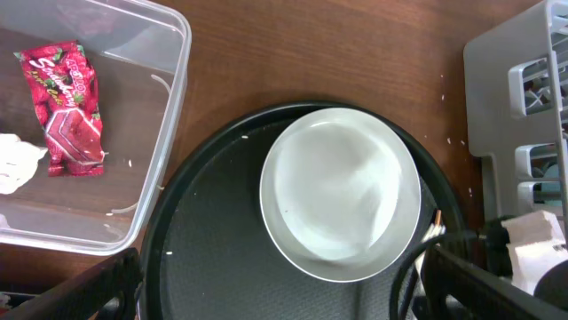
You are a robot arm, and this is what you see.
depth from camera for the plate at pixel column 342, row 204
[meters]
0.329

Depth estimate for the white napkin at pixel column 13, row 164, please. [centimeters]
25.3

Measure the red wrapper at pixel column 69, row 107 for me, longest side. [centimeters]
13.0

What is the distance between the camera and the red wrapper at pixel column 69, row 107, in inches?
10.8

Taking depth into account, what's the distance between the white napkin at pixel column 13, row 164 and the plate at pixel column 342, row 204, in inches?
12.5

